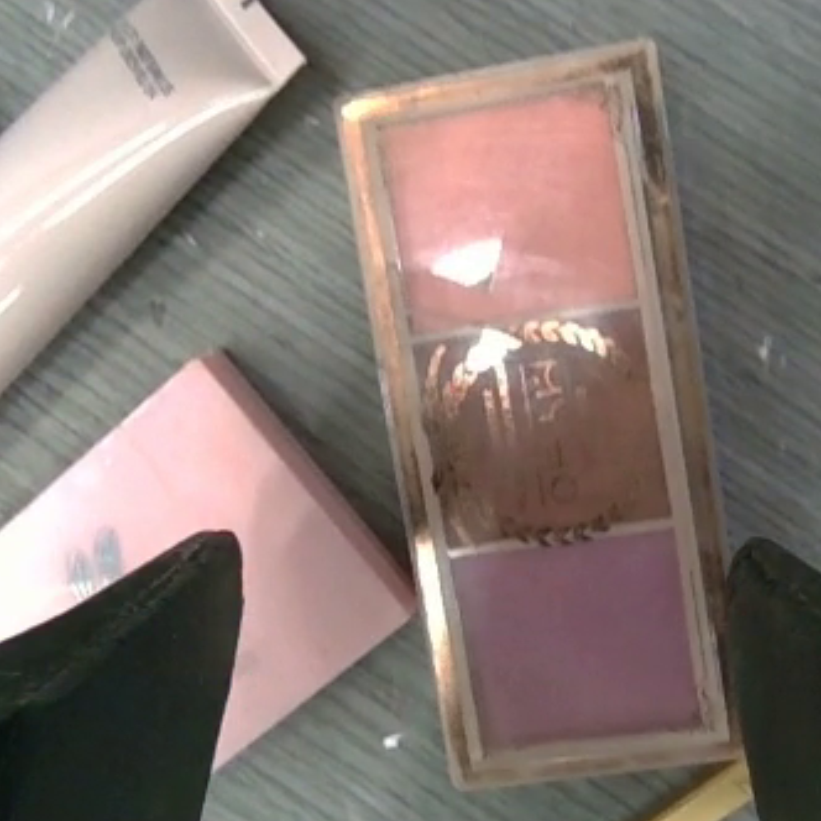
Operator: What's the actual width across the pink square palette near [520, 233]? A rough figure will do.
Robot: 0.05m.
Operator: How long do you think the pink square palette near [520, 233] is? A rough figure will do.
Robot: 0.10m.
